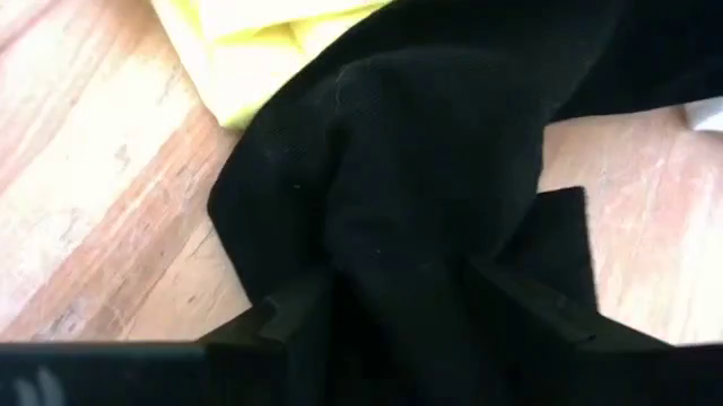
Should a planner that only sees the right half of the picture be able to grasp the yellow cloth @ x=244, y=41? No.
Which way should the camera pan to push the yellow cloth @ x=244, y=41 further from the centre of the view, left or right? Right.
